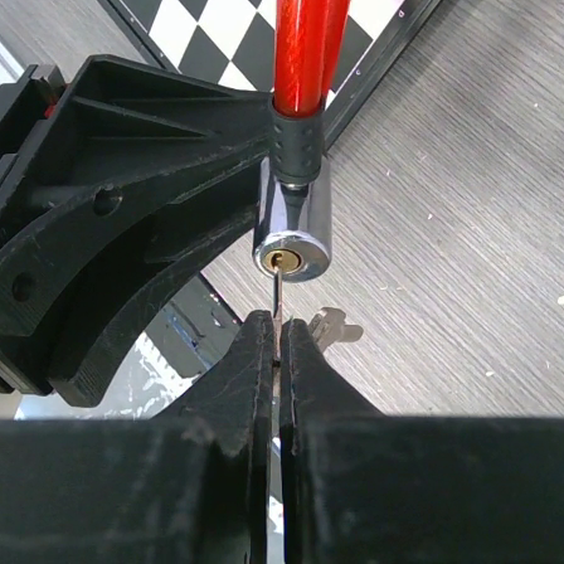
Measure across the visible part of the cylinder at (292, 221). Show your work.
Physical size ~ 2.2 cm
Edge pixels: (257, 219), (330, 224)
Apparent size = sqrt((330 - 257)**2 + (224 - 219)**2) = 73 px
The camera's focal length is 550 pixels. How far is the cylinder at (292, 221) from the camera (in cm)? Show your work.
Depth = focal length * physical size / apparent size = 550 * 2.2 / 73 = 16.6 cm
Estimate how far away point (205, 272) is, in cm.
43.6
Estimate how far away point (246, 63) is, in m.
0.327
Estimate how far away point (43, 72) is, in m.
0.181
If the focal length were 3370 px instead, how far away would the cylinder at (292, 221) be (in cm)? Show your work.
Depth = focal length * physical size / apparent size = 3370 * 2.2 / 73 = 101.6 cm
